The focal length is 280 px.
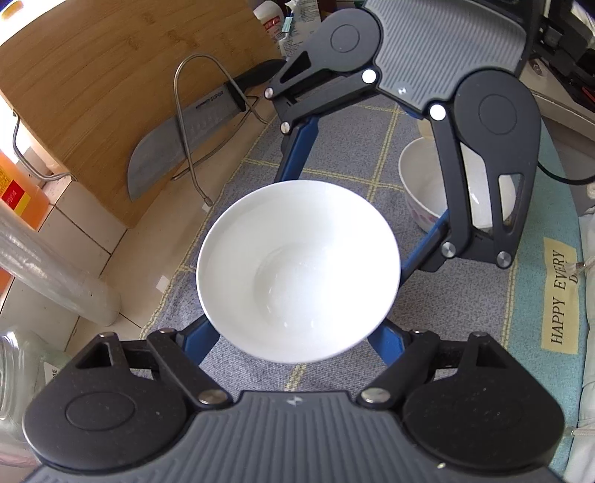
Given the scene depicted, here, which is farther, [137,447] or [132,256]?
[132,256]

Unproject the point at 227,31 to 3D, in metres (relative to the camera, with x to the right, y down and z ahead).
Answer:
(-0.093, -0.291, 0.285)

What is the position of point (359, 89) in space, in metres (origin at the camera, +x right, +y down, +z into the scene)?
(0.032, -0.079, 0.122)

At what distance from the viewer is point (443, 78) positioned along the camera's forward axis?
0.305 ft

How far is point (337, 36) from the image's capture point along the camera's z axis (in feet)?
0.38

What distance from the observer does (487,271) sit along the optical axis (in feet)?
0.67

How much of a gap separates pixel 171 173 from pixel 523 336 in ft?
1.21

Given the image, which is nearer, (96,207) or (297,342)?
(297,342)

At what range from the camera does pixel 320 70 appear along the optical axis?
13.1 cm

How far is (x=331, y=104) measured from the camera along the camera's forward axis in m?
0.14

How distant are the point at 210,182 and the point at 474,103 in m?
0.30

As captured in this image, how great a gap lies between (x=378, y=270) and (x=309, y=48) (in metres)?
0.13

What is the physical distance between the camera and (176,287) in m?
0.25

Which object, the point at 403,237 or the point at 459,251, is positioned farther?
the point at 403,237

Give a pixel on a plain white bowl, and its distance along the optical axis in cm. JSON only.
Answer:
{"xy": [299, 271], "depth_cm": 16.7}

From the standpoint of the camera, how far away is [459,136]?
0.10 meters

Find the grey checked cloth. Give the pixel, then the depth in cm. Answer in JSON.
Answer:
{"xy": [346, 148], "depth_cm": 31.0}

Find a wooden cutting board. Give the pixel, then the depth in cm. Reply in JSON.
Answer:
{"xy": [111, 86], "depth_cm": 19.0}

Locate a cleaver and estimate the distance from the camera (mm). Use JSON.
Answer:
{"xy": [190, 127], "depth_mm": 265}

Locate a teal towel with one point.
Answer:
[550, 278]

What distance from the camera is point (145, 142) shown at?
0.23m

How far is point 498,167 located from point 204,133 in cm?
28.6
